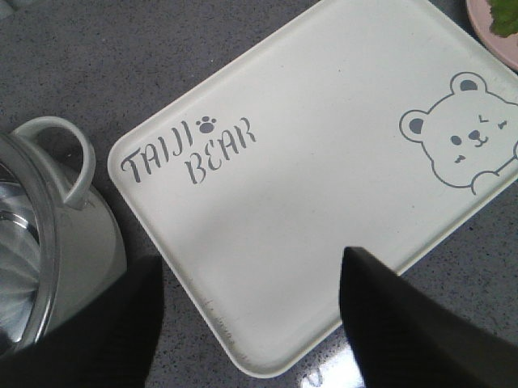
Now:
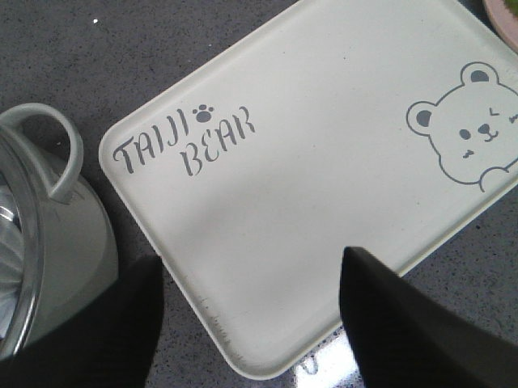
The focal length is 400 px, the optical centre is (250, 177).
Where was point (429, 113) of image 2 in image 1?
[421, 121]
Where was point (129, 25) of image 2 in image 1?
[136, 43]
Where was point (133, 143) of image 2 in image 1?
[140, 154]
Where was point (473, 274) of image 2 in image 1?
[468, 274]
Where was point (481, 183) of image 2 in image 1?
[473, 187]
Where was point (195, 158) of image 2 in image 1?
[199, 166]
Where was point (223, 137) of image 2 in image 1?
[226, 146]
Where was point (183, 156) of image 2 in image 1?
[187, 165]
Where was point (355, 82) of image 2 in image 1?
[350, 93]
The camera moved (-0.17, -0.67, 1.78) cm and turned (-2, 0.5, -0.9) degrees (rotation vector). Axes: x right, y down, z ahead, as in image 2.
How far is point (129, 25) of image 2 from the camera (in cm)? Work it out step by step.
Same point in image 1: (136, 43)
Lens distortion: small
Corrected for the turn = (136, 43) rotated by (2, -0.5, 0.9) degrees = (133, 25)
Shift in x = 133 − 129 = 4 px, too small to triangulate
Estimated depth ≈ 44.1 cm
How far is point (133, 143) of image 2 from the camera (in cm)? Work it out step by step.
Same point in image 1: (140, 154)
Lens distortion: small
Corrected for the turn = (140, 154) rotated by (2, -0.5, 0.9) degrees = (136, 138)
Shift in y = 138 − 143 = -5 px, too small to triangulate
Estimated depth ≈ 39.1 cm
